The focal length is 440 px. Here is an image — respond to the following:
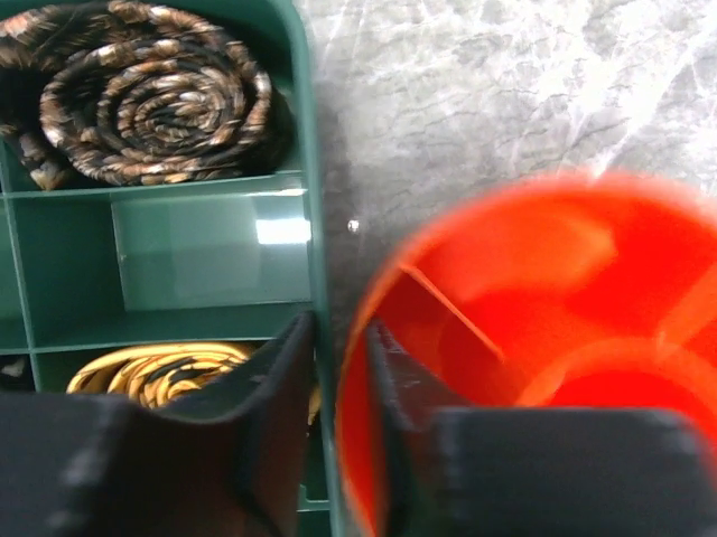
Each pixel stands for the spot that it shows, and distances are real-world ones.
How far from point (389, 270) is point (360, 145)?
0.064 m

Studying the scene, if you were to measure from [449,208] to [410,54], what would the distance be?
0.077m

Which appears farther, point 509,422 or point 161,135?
point 161,135

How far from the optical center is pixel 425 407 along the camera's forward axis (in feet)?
0.242

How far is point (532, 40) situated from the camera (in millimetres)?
209

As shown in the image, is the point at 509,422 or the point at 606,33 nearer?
the point at 509,422

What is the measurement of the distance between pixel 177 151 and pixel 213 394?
10.6 centimetres

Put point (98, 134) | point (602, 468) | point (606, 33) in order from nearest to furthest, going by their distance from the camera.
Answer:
point (602, 468), point (98, 134), point (606, 33)

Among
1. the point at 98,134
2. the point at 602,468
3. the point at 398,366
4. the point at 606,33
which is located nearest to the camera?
the point at 602,468

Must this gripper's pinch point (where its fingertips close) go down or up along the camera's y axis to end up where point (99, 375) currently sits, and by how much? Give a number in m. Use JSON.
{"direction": "down", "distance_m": 0.023}

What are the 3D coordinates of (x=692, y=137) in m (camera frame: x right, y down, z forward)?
(0.164, -0.066, 0.212)

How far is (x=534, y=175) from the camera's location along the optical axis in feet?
0.713

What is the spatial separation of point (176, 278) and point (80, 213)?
0.174 feet

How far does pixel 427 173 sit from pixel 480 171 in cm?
2.6

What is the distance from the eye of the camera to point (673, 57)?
20.7 cm

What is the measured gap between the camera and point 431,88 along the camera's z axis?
21.4cm

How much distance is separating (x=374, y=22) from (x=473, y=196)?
0.097 m

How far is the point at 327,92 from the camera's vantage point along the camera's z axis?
0.216 meters

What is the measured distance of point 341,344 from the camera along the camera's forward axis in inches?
9.14

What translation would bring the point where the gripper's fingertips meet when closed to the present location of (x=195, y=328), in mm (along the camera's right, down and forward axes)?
(-63, 7, 37)

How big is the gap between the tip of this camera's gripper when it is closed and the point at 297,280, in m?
0.082

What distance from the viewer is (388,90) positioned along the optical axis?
215mm

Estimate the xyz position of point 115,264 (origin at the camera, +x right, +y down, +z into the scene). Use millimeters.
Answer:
(-125, -4, 226)

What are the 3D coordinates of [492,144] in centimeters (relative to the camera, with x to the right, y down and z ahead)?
(6.7, -6.3, 21.6)

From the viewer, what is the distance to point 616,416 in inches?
1.31

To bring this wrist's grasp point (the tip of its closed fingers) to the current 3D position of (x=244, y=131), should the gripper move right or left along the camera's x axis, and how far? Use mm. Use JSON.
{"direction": "left", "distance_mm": 34}

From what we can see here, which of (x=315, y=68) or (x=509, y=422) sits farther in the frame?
(x=315, y=68)
